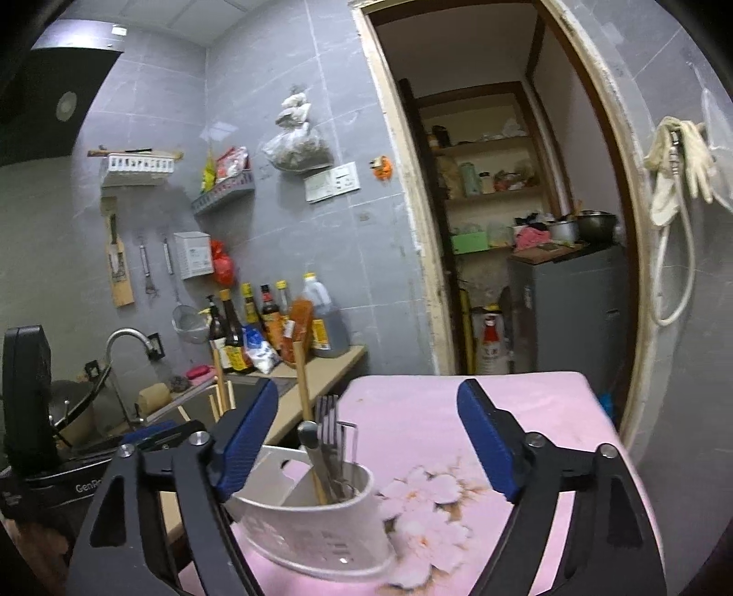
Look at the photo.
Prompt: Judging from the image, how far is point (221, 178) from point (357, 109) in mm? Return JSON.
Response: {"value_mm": 507}

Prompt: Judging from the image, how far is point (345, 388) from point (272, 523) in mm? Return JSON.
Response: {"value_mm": 627}

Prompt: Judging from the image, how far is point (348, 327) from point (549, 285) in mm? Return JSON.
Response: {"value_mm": 781}

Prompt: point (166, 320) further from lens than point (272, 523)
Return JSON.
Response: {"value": true}

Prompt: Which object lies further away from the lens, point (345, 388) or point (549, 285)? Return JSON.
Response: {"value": "point (549, 285)"}

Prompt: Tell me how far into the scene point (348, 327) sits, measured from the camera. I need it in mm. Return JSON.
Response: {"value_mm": 877}

